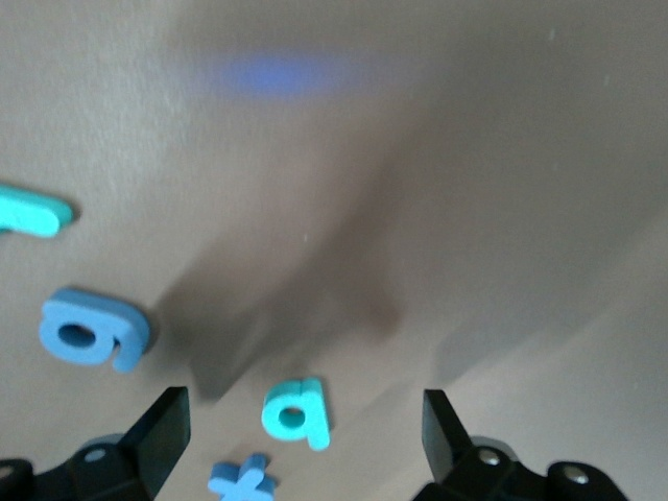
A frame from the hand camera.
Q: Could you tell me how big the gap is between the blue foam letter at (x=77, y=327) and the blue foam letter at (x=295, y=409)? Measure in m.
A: 0.05 meters
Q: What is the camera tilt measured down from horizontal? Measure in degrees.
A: 66 deg
